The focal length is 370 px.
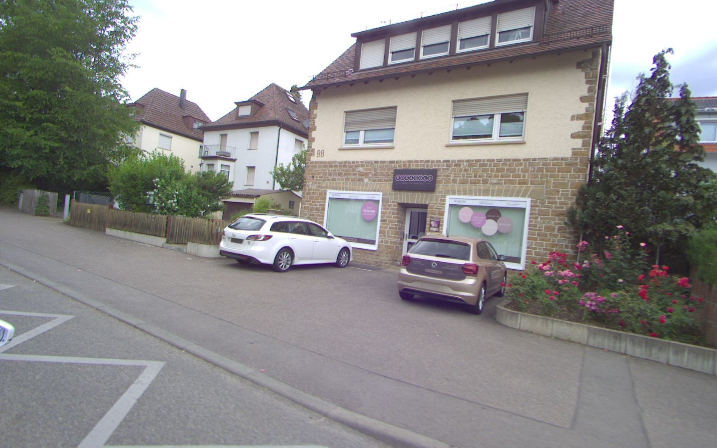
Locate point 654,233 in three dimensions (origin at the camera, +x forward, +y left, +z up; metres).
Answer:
(8.35, -6.67, 0.01)

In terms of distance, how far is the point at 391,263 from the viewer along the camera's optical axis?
13246mm

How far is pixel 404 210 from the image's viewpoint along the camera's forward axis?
44.6 feet

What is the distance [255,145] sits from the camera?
31.2 m

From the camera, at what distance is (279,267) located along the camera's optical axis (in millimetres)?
9743

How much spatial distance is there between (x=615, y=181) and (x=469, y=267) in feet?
16.1

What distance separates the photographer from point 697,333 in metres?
6.67

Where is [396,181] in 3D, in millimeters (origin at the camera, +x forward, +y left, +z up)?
(13131, -1310, 1806)

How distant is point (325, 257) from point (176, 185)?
19.3 feet

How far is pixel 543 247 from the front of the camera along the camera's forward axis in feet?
35.1

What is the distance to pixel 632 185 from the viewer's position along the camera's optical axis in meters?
9.33

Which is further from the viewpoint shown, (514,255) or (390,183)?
(390,183)

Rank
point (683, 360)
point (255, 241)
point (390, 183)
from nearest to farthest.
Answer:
1. point (683, 360)
2. point (255, 241)
3. point (390, 183)

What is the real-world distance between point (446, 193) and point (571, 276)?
5108 millimetres

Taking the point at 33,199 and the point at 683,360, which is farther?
the point at 33,199

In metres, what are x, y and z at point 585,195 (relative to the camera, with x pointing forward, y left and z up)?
(10.12, -6.18, 1.02)

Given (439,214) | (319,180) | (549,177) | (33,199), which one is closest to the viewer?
(549,177)

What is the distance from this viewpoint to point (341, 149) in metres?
14.6

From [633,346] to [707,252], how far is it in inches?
109

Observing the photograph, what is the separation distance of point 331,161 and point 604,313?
431 inches

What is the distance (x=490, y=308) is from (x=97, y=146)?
70.6 ft

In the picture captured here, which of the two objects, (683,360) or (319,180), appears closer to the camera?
(683,360)

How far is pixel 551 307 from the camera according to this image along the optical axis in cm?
640
